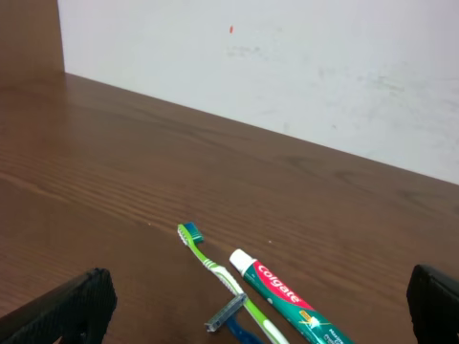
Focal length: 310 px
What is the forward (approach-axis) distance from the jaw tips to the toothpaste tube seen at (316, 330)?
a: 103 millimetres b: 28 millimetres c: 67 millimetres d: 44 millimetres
a
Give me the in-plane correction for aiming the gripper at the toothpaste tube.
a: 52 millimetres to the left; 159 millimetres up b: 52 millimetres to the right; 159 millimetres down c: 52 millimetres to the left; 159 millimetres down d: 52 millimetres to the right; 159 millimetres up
b
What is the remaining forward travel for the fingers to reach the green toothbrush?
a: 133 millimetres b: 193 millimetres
b
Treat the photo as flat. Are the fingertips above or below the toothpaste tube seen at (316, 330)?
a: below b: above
b
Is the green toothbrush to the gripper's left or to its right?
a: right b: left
b
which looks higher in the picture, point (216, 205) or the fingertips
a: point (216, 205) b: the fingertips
a
